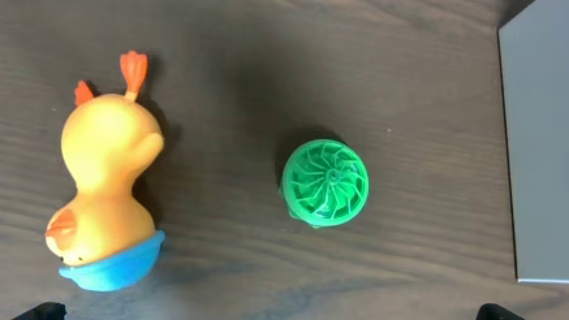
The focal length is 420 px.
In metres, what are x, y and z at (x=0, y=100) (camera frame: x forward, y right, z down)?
(0.248, -0.172, -0.036)

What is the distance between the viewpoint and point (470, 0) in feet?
1.093

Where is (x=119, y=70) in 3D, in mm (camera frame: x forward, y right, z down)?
(266, -106, -57)

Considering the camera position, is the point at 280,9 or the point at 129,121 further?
the point at 280,9

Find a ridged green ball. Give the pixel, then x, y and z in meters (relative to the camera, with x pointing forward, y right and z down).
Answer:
[326, 182], at (0.244, 0.024, 0.013)

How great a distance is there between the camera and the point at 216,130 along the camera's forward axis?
270 mm

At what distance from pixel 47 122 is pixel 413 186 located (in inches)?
9.30

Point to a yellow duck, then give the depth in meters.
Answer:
(104, 197), 0.208 meters

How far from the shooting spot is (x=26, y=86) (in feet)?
0.830

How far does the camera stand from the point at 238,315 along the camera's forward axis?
0.802 feet

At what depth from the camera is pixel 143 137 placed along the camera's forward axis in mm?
222

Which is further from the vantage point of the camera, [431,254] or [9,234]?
[431,254]

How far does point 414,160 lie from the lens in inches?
11.48

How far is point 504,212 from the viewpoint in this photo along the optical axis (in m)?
0.295

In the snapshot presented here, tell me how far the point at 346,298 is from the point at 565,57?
0.195 m

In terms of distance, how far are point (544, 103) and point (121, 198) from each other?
26.0 centimetres

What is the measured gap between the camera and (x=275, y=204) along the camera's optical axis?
26.5 cm

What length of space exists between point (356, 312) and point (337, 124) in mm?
122

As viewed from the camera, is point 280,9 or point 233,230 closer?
point 233,230
